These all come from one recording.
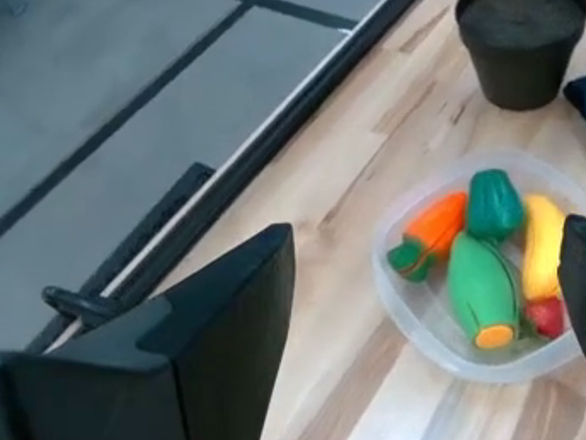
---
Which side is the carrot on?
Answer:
Right
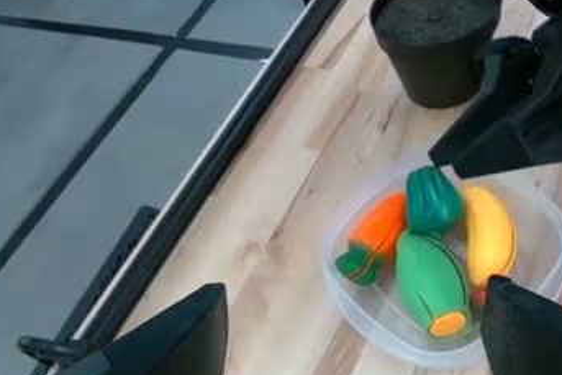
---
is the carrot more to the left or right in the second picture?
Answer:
Right
